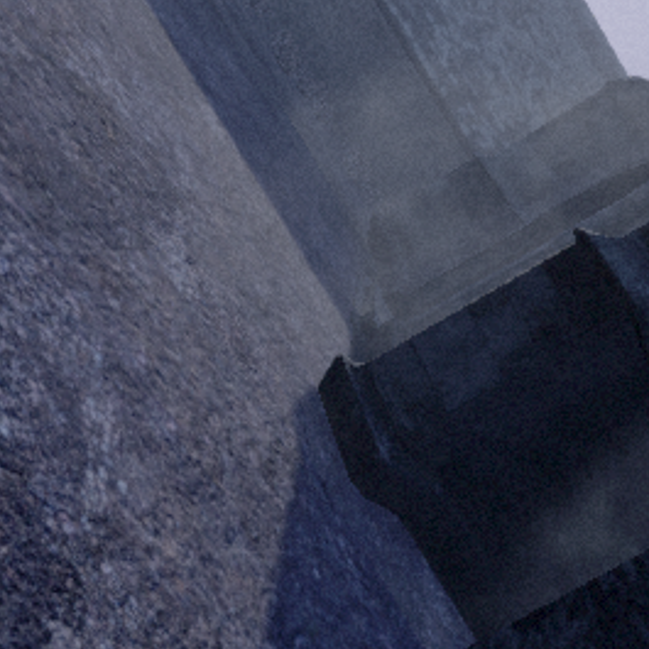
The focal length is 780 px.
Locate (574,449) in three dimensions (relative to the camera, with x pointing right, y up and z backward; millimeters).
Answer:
(2002, -937, -6441)

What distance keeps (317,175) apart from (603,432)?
7564 millimetres

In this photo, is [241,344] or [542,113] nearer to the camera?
[241,344]

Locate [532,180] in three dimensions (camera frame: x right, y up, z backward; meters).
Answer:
(3.45, 2.44, -12.57)

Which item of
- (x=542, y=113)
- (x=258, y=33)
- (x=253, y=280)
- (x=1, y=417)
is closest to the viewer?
(x=1, y=417)

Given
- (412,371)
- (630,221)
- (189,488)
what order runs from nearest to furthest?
(189,488)
(412,371)
(630,221)

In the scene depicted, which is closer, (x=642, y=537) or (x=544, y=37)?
(x=642, y=537)

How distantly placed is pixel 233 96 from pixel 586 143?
614cm

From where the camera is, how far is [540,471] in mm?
6516

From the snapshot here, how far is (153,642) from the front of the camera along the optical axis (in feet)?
9.60

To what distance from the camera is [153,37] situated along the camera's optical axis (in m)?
7.28

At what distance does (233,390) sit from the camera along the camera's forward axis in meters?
4.71

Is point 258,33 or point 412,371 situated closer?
point 412,371

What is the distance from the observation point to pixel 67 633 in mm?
2570

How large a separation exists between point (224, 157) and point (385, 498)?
344 cm

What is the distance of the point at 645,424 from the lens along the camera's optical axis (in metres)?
6.34

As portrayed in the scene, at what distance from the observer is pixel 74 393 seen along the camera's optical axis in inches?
126

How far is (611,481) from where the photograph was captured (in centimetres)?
649

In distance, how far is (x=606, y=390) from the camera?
6.29 m

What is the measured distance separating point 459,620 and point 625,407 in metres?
2.13

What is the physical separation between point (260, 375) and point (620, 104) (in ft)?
31.9

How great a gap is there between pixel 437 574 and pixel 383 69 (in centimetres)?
1573

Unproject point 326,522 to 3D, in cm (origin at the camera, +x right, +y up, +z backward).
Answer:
(3, -114, -503)
